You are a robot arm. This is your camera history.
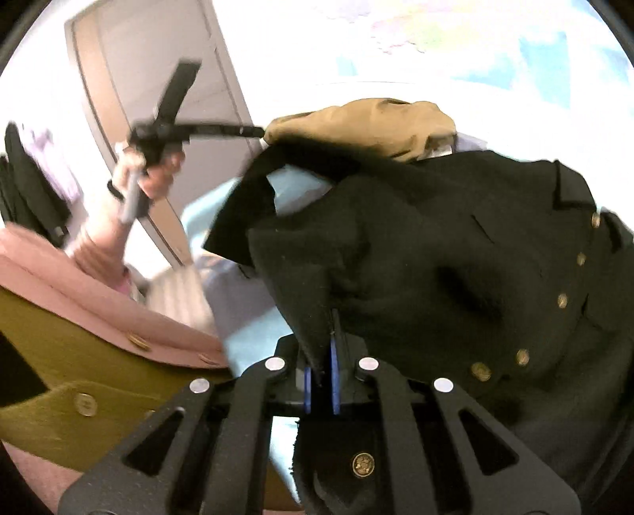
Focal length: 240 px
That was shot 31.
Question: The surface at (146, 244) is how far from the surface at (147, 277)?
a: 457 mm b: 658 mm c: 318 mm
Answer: c: 318 mm

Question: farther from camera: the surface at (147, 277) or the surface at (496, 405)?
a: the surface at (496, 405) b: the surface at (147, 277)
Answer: b: the surface at (147, 277)

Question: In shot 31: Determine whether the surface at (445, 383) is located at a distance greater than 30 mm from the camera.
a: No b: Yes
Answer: b: Yes

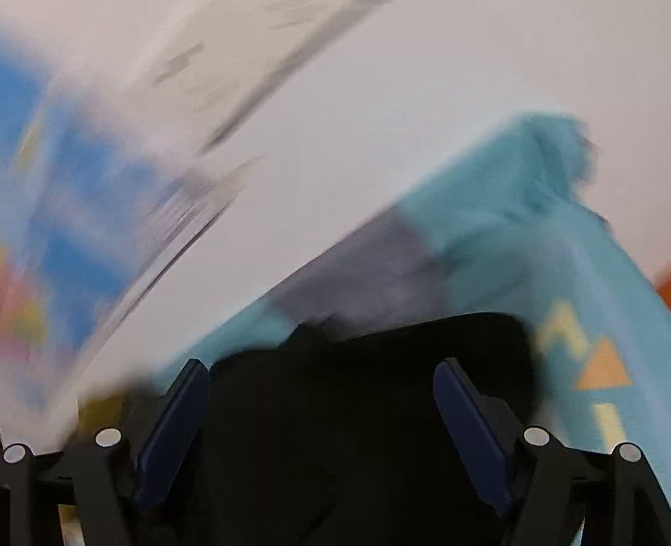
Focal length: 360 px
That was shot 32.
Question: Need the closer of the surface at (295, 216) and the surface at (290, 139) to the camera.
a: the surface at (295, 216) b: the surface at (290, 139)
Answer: b: the surface at (290, 139)

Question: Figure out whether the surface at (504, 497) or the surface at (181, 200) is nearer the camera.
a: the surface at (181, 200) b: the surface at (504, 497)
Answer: b: the surface at (504, 497)

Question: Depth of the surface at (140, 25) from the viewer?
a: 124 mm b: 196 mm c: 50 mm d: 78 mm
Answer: b: 196 mm

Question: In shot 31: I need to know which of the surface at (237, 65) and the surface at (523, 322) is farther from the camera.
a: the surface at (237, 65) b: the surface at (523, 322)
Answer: a: the surface at (237, 65)

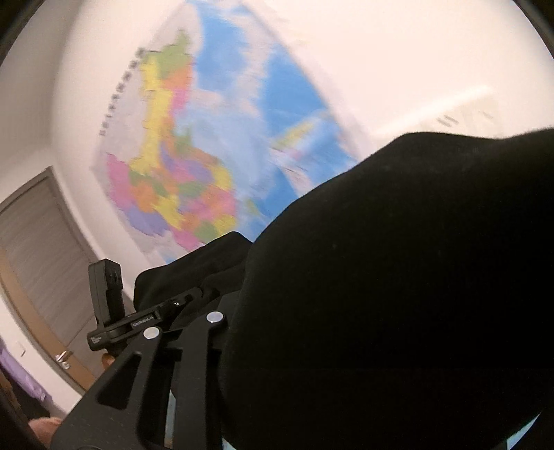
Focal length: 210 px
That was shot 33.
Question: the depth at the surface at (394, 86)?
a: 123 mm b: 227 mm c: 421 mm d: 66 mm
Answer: b: 227 mm

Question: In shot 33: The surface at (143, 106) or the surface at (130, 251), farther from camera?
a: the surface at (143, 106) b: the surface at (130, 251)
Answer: b: the surface at (130, 251)

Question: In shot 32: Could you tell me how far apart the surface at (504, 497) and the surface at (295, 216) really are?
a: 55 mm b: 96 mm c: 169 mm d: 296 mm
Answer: d: 296 mm

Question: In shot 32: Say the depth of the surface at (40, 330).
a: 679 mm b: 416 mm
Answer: b: 416 mm

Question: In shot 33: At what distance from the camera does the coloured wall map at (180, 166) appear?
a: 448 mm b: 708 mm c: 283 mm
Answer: a: 448 mm

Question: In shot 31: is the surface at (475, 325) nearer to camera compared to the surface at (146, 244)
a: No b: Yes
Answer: b: Yes

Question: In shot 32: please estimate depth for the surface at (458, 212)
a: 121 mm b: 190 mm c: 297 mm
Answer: c: 297 mm

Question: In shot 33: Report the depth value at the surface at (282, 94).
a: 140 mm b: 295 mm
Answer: b: 295 mm

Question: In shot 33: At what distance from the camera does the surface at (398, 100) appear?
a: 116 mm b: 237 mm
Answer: b: 237 mm

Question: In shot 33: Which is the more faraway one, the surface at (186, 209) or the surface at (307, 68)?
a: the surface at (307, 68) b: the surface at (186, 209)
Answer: b: the surface at (186, 209)

